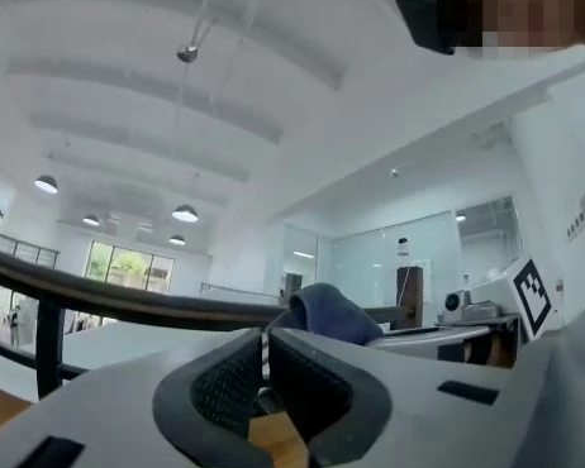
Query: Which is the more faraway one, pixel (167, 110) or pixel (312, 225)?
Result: Pixel (312, 225).
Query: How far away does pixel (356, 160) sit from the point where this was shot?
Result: 241 centimetres.
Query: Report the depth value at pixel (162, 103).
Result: 271 centimetres.
